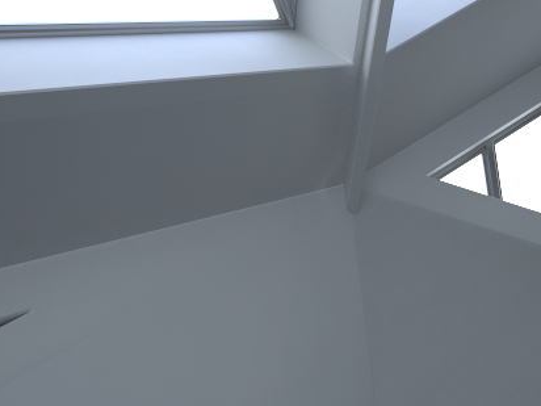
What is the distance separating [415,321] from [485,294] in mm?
1144

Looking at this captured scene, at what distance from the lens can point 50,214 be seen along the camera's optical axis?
11.8m

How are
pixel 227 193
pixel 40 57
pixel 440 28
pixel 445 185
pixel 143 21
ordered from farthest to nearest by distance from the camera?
pixel 445 185
pixel 440 28
pixel 227 193
pixel 143 21
pixel 40 57

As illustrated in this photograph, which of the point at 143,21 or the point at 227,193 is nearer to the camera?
the point at 143,21

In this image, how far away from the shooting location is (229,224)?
14.4 m

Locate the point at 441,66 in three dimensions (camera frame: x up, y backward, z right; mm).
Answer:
(1906, -16324, 2399)

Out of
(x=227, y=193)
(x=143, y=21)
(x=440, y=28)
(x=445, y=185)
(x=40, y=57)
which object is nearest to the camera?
(x=40, y=57)

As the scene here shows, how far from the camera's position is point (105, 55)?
12097 millimetres

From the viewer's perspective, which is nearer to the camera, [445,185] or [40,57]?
[40,57]

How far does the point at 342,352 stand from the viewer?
15.5 m

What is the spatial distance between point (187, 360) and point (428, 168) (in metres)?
5.63

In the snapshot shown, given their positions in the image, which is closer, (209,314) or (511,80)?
(209,314)

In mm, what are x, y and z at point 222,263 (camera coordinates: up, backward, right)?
(-724, -13962, -566)

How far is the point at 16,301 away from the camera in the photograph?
1151cm

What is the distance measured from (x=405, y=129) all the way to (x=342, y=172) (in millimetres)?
1174

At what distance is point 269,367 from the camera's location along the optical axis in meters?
14.2

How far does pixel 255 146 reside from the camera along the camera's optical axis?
1417cm

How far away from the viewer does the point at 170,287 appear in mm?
13114

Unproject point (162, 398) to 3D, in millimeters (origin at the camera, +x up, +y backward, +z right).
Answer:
(-2104, -12538, -1162)

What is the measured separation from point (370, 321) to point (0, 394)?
6598 millimetres

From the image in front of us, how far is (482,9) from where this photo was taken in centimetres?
1608

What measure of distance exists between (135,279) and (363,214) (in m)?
4.78

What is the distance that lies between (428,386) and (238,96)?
17.4ft
